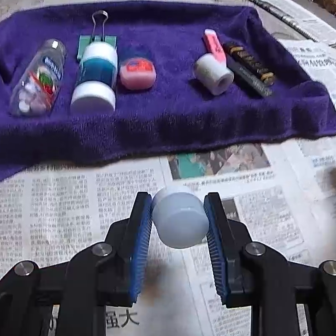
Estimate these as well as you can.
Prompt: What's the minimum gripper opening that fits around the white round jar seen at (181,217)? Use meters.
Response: roughly 0.02 meters

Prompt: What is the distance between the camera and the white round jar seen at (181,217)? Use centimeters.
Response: roughly 10 centimeters

